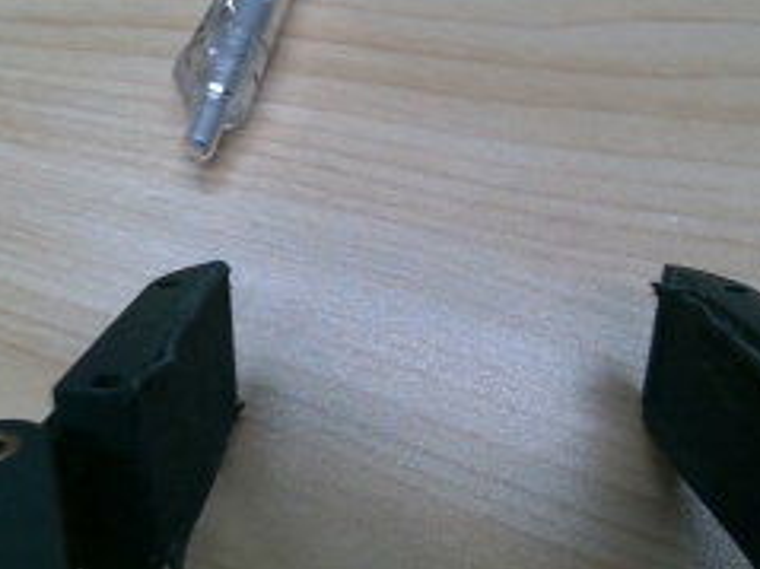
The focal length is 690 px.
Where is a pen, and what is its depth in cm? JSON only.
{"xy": [224, 58], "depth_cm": 13.0}
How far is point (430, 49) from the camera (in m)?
0.144
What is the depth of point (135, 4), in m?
0.151
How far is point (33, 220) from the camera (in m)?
0.124
